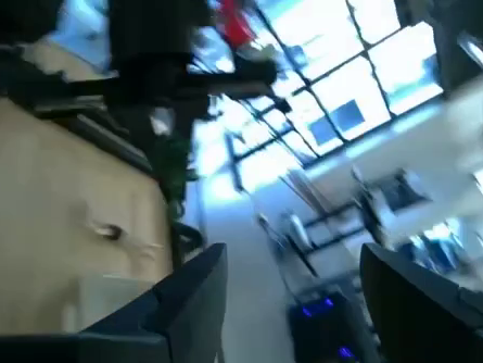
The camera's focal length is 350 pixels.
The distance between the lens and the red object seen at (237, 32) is 2145 millimeters.
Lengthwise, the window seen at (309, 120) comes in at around 809 millimeters.
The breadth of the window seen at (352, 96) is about 633 millimeters.
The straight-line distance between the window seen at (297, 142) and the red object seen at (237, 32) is 2467 millimeters.
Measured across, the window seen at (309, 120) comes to 392 millimeters.
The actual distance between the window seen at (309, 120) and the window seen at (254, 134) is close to 807 millimeters.
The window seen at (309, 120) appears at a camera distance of 4466 millimeters.
